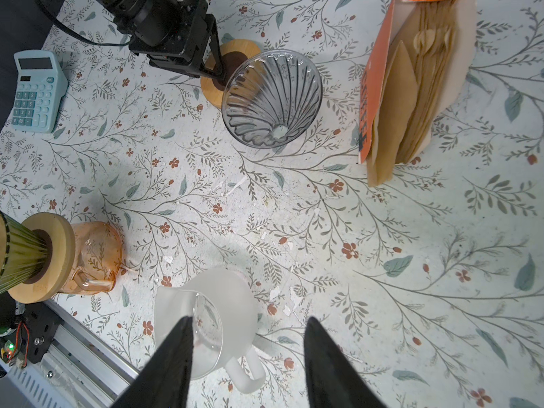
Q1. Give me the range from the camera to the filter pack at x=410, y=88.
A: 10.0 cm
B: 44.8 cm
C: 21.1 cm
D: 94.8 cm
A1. C

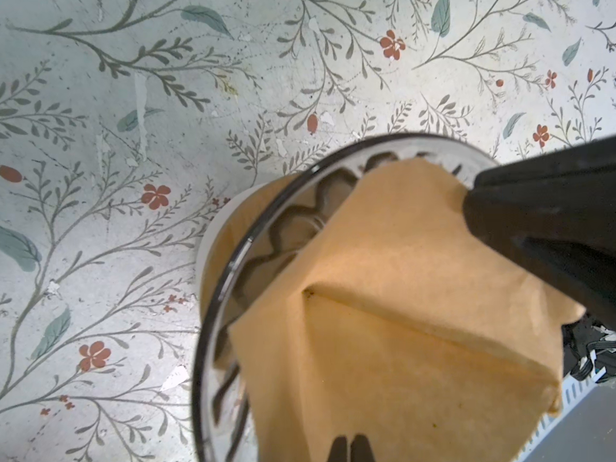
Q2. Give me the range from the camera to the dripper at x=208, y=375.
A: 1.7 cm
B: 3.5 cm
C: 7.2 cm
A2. C

